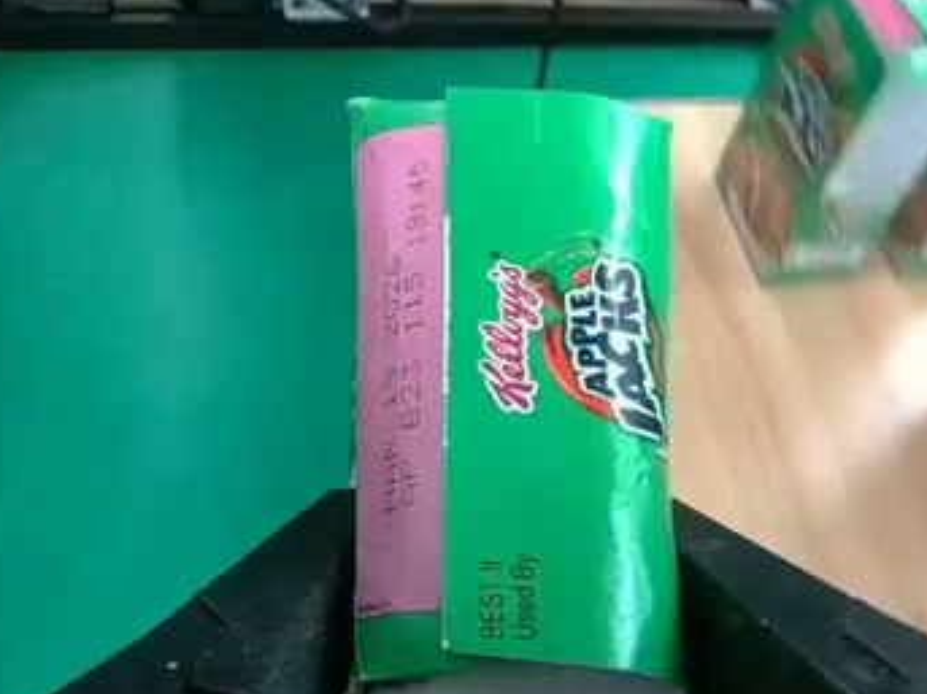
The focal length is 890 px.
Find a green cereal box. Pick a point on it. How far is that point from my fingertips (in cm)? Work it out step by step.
Where the fingertips would meet: pixel (516, 537), depth ≈ 10.9 cm
Green cereal box: pixel (877, 68), depth ≈ 30.6 cm
Ahead = object depth - fingertip depth = 30.6 - 10.9 = 19.7 cm
Right of the fingertips ≈ 14.5 cm
Down from the fingertips ≈ -13.0 cm
Distance = sqrt(ahead^2 + right^2 + down^2) = sqrt(19.7^2 + 14.5^2 + (-13.0)^2) = 27.7 cm
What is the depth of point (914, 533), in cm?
33.8
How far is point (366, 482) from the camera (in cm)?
8.6
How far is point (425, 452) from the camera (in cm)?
8.2
